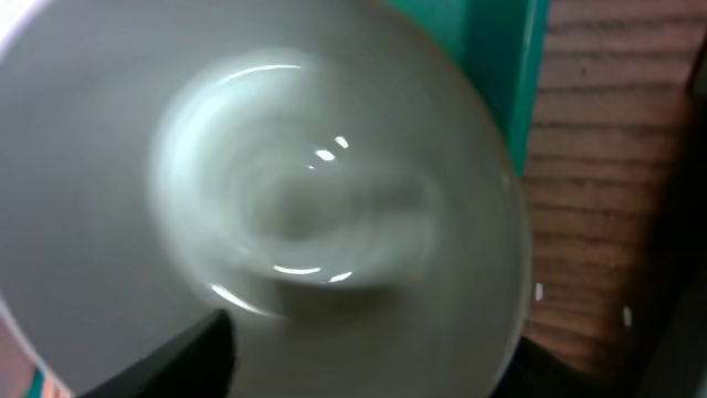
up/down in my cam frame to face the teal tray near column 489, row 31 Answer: Looks like up.
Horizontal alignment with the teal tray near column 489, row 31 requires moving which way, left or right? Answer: That's right.
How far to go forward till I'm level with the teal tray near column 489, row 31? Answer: About 29mm.
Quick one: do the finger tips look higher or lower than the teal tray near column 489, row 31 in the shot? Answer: The finger tips are lower in the shot.
